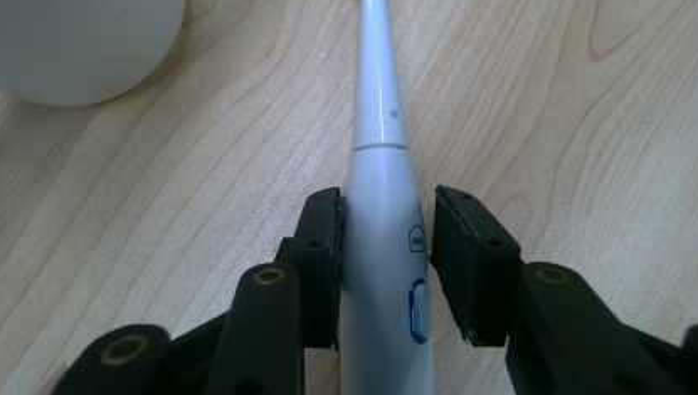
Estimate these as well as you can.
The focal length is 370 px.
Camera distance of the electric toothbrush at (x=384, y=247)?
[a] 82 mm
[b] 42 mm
a
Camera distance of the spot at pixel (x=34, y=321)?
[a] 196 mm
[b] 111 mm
b
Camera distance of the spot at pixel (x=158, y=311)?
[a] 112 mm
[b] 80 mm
a
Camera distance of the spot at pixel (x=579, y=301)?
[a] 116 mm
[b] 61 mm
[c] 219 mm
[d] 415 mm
b
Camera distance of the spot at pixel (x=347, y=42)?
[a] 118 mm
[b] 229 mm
a
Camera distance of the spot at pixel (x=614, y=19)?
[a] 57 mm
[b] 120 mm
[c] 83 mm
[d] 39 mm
b
